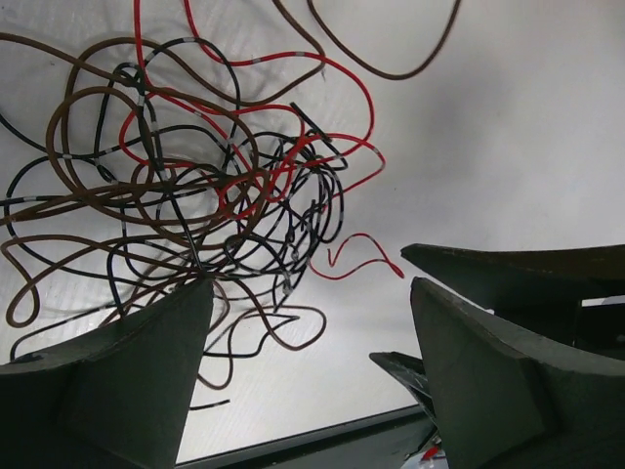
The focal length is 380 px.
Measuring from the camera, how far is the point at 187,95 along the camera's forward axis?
13.3 centimetres

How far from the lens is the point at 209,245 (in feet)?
0.576

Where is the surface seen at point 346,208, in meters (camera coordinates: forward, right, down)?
(0.212, 0.017, -0.018)

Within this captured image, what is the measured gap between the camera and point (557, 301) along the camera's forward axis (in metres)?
0.193

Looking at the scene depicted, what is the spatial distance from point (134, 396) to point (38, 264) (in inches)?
3.57

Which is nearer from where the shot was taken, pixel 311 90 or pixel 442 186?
pixel 311 90

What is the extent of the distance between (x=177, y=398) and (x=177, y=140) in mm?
92

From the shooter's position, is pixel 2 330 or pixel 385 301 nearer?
pixel 2 330

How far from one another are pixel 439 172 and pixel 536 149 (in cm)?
10.0

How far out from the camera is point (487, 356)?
0.084 metres

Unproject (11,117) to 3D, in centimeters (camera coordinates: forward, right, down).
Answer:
(11.6, -9.3, -3.8)

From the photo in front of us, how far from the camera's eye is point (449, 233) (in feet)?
0.930

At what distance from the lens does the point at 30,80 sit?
113mm

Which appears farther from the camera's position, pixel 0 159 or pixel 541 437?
pixel 0 159

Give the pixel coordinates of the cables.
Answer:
(194,185)

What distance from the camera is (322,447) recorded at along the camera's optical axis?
394mm

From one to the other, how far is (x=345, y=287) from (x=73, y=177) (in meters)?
0.169

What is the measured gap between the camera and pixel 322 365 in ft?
0.976
